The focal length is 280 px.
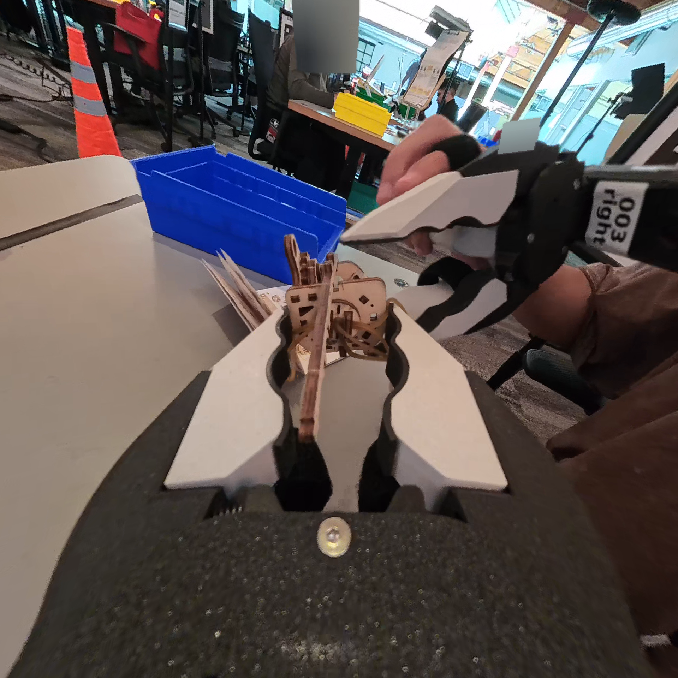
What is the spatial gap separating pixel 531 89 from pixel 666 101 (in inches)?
247.59

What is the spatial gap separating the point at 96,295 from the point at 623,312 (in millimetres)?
599

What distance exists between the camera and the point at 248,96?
12.370 feet

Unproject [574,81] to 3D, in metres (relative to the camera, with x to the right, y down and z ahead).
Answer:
(3.997, -4.369, 4.824)

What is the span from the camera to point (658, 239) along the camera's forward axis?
0.146m

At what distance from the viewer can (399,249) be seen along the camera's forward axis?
2.455 m

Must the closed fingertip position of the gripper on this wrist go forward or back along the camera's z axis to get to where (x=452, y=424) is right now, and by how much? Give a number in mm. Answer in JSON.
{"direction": "back", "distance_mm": 78}

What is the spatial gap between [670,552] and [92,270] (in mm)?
628

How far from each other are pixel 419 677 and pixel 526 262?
201 mm

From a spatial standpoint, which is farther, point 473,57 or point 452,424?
point 473,57

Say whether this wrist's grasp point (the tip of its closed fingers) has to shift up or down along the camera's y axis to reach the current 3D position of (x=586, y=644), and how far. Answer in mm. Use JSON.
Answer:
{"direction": "down", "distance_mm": 56}

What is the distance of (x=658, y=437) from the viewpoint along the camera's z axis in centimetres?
24.0

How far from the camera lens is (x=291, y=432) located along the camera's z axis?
0.081 meters

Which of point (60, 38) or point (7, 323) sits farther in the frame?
point (60, 38)

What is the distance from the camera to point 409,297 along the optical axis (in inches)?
8.15

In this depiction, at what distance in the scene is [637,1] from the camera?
4042mm

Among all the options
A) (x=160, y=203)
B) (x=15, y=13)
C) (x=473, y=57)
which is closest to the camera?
(x=160, y=203)

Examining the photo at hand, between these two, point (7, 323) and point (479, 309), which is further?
point (7, 323)

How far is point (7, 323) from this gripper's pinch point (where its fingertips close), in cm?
35.6

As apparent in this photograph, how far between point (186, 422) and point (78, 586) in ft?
0.112

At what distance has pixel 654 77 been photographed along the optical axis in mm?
1509

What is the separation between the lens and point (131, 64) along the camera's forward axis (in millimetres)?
2045

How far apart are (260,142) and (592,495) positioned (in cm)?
221.5

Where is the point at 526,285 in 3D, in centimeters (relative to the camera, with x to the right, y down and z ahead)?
(12.9, -3.6, 19.5)

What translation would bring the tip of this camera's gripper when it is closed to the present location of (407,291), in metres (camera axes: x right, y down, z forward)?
(0.051, -0.021, 0.060)

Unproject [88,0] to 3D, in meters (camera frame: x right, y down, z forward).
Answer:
(-1.770, -2.394, 2.012)

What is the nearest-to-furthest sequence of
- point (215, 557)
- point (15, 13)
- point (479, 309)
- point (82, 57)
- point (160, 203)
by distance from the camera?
point (215, 557) < point (479, 309) < point (160, 203) < point (82, 57) < point (15, 13)
